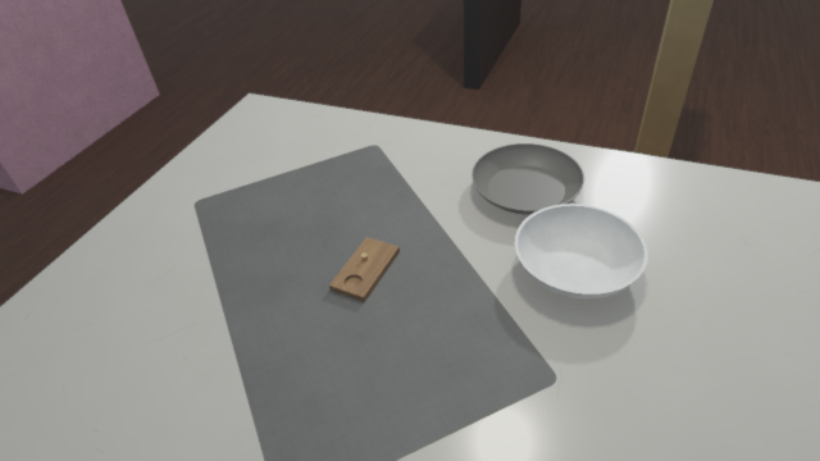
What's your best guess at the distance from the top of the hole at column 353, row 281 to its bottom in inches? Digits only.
0.2
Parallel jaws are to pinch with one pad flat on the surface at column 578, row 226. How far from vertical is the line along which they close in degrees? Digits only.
44
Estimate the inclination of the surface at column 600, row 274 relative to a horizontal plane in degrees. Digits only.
0
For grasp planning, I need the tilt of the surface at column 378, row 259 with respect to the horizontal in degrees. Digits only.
0
